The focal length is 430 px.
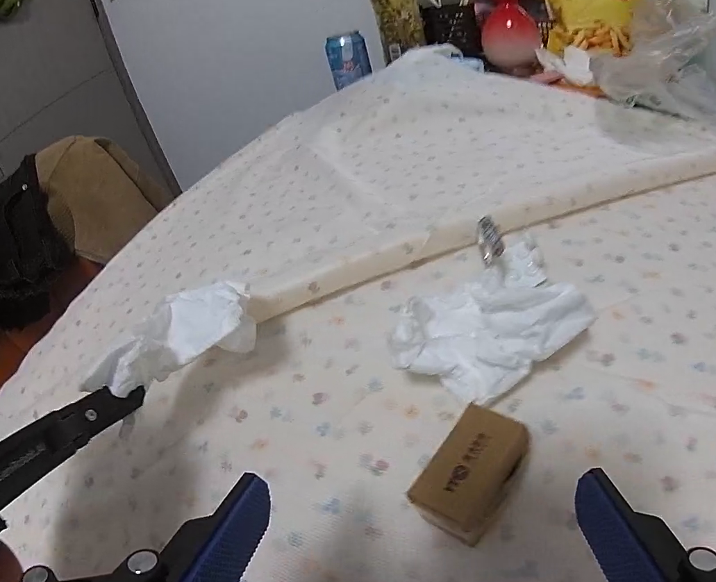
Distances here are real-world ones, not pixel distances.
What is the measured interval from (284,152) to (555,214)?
1.169 feet

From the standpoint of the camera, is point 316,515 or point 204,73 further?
point 204,73

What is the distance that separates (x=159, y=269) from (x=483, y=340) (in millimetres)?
323

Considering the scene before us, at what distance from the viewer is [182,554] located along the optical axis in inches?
2.80

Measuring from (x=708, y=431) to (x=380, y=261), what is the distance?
21.1cm

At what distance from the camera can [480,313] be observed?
0.636 feet

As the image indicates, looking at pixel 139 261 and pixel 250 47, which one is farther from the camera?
pixel 250 47

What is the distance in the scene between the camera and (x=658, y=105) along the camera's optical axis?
33.8 cm

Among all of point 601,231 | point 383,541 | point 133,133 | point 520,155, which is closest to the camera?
point 383,541

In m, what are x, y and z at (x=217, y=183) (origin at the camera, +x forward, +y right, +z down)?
(0.508, -0.179, -0.139)

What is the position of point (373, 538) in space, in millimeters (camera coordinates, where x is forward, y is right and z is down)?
(155, 4, 102)

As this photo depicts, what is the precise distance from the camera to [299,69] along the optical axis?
1133 mm

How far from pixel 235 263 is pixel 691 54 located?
425 mm

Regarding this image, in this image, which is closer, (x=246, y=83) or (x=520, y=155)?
(x=520, y=155)

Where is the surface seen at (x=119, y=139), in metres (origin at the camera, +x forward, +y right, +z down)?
(1.508, -1.006, -0.661)

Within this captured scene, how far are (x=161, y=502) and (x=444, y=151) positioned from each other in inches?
14.90

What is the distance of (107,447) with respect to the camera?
23.7 centimetres

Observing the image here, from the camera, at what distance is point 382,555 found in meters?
0.15

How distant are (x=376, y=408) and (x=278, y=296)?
0.334 feet

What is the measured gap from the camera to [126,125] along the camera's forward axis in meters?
1.52

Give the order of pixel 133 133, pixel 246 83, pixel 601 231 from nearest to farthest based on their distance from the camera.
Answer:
pixel 601 231, pixel 246 83, pixel 133 133

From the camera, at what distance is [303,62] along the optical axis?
3.639 ft

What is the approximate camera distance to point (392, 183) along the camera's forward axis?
1.224 ft
